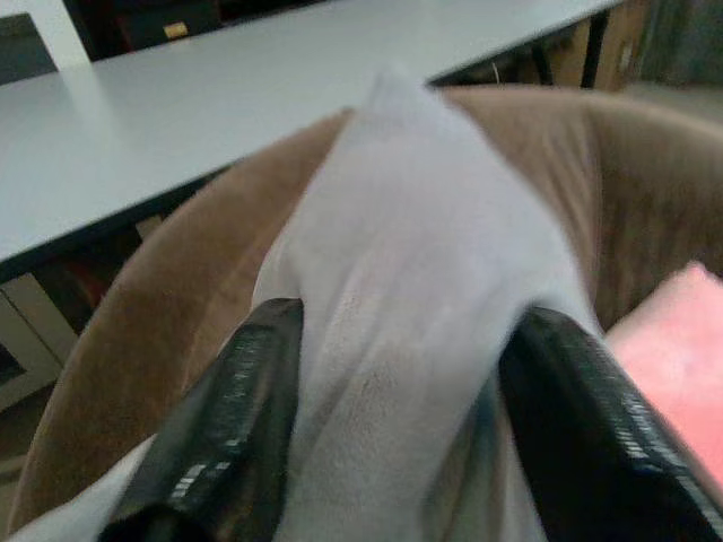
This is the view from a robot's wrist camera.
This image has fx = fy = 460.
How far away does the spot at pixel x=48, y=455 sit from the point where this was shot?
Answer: 268 millimetres
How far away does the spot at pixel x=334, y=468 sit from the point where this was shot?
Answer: 74 millimetres
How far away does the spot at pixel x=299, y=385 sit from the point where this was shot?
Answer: 78 millimetres
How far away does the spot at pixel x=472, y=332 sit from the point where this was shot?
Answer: 79 millimetres
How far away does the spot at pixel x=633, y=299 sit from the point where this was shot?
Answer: 510 millimetres
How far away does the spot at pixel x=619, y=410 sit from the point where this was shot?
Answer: 62 millimetres
